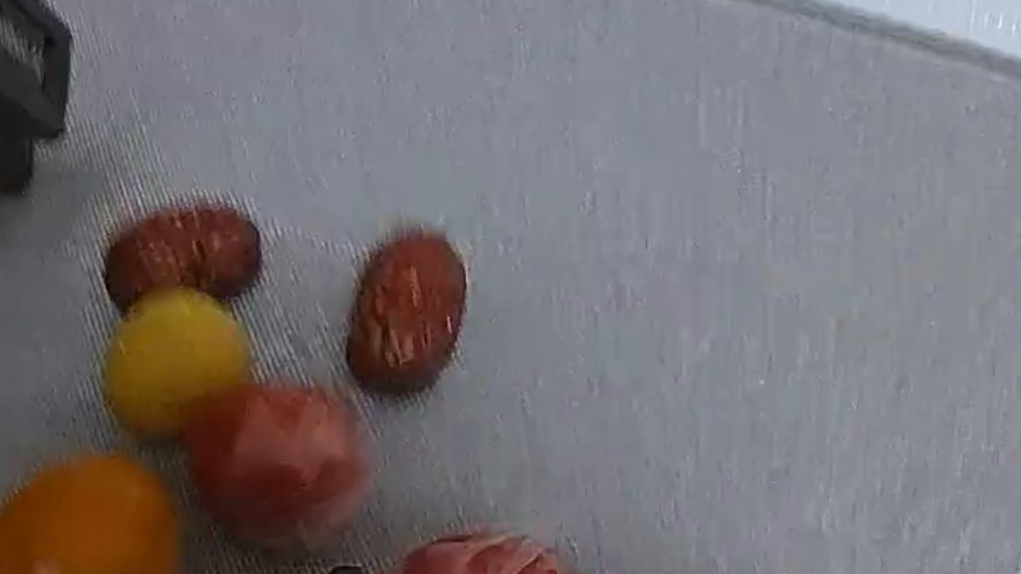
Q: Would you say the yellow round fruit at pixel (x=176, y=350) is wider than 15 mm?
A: yes
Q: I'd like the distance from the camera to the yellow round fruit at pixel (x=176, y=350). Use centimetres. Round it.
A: 18 cm
